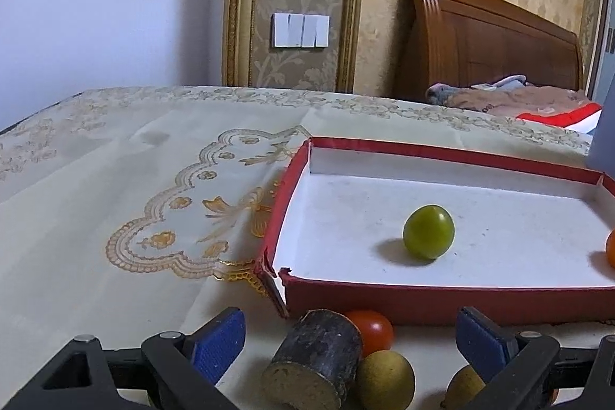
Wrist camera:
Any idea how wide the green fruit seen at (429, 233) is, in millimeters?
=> 36 mm
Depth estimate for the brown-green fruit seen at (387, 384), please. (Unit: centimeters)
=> 14.6 cm
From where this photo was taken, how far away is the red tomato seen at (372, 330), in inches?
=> 6.7 in
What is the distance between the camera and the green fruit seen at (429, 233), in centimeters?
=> 24.3 cm
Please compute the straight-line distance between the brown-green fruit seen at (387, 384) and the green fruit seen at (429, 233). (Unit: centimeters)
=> 11.7 cm
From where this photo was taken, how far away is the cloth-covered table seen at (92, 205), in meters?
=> 0.271 m
